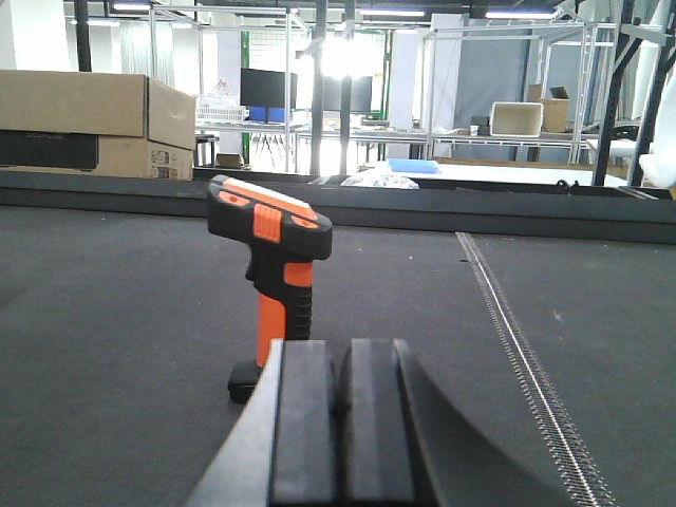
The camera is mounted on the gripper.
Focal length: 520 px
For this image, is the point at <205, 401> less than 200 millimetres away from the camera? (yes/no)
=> no
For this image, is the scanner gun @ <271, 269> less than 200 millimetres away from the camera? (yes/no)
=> no
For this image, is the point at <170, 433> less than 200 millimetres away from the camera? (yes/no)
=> no
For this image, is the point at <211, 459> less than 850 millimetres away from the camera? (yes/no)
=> yes
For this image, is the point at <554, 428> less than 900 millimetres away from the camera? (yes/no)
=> yes
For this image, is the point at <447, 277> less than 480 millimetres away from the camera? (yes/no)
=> no
